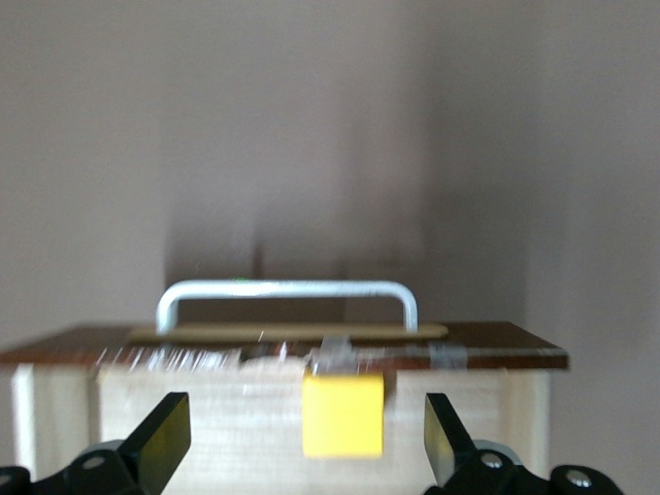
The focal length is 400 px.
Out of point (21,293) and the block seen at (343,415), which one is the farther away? point (21,293)
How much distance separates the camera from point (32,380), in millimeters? roughly 244 millimeters
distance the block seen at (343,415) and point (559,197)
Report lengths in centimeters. roughly 29.0 centimeters
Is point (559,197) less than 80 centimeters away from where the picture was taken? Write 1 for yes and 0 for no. 1
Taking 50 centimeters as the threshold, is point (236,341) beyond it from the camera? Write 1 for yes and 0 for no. 0
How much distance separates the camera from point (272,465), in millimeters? roughly 306 millimeters
